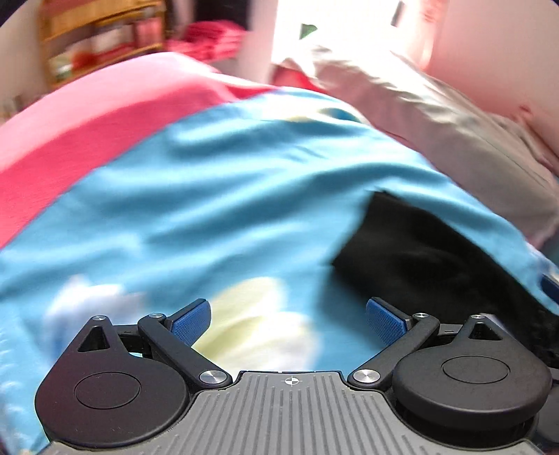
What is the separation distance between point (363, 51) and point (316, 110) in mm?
672

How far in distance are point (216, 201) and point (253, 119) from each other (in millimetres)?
153

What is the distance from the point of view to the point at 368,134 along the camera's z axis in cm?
38.5

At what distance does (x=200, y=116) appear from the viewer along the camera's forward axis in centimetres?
31.2

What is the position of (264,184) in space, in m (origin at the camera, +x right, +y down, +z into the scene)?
(-0.029, -0.058, 0.291)

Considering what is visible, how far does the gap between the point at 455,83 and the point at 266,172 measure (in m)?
1.213

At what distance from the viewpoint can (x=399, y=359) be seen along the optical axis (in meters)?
0.067

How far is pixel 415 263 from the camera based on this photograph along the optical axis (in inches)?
9.75

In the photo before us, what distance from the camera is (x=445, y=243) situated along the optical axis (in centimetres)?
25.7

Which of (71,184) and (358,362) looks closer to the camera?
(358,362)

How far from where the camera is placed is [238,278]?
0.229 m

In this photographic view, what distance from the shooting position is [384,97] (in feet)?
2.166

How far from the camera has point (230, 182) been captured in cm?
28.7

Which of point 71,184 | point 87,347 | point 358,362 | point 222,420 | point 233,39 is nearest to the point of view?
point 222,420

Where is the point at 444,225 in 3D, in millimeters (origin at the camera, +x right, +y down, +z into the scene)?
(177, -12, 260)

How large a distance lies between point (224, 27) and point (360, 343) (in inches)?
71.45

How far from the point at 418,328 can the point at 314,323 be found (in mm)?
134

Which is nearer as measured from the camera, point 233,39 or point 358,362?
point 358,362

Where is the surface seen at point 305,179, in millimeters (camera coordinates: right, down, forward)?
(18, -65, 296)

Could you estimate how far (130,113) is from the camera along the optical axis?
263mm

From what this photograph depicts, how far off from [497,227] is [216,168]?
1.358ft

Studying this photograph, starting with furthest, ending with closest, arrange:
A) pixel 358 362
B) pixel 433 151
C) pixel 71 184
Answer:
pixel 433 151, pixel 71 184, pixel 358 362

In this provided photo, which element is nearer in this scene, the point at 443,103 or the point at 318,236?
the point at 318,236
